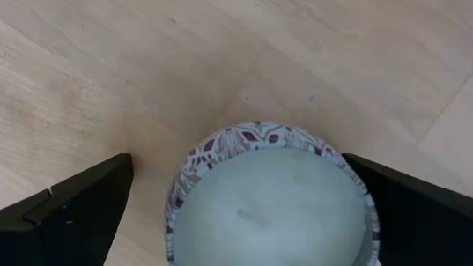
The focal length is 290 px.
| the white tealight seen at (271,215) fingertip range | 2.9 cm |
